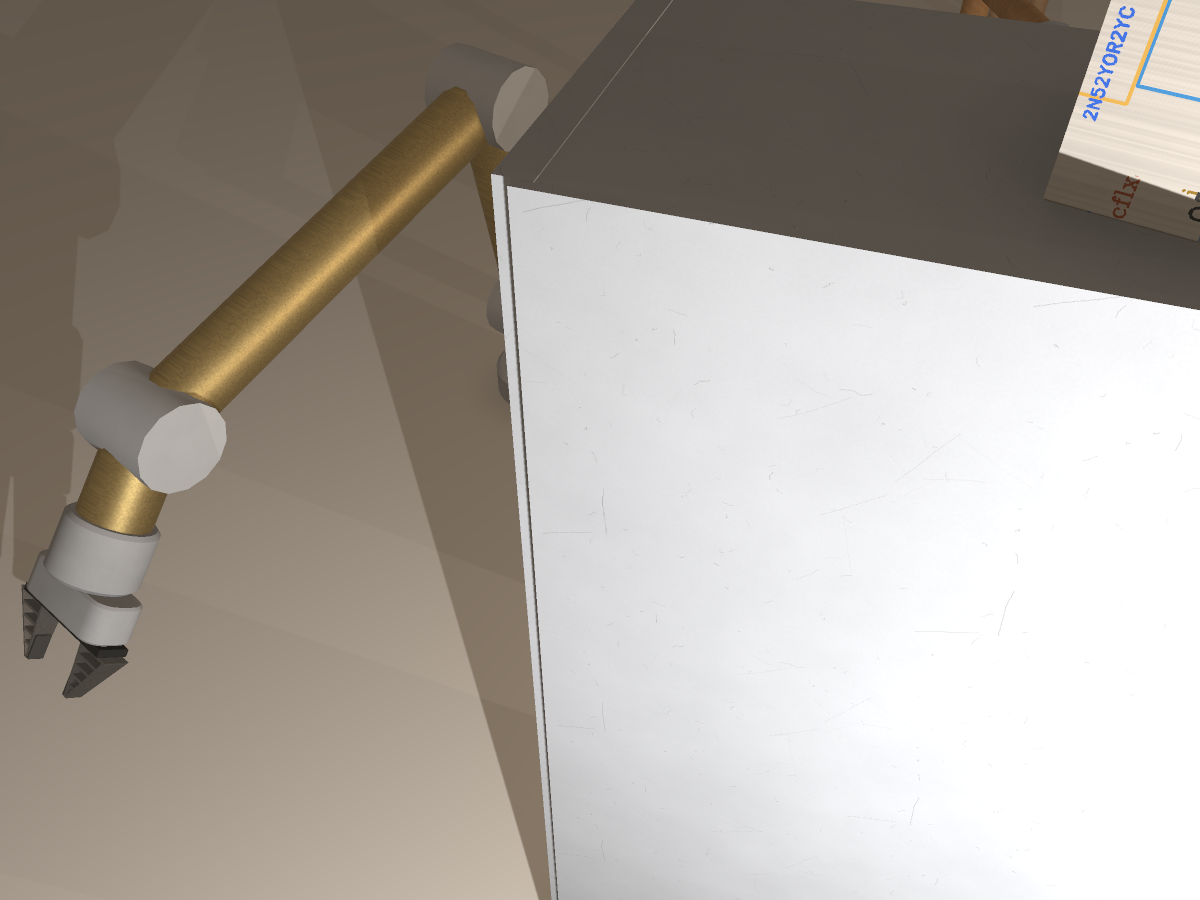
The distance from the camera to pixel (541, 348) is 298 mm.
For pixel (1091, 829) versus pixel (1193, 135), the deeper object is pixel (1091, 829).
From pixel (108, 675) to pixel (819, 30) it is 617 mm.
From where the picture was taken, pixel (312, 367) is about 1099 mm away.
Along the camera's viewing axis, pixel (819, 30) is 334 mm out.
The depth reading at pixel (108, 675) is 693 mm.
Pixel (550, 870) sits 566 mm from the camera.
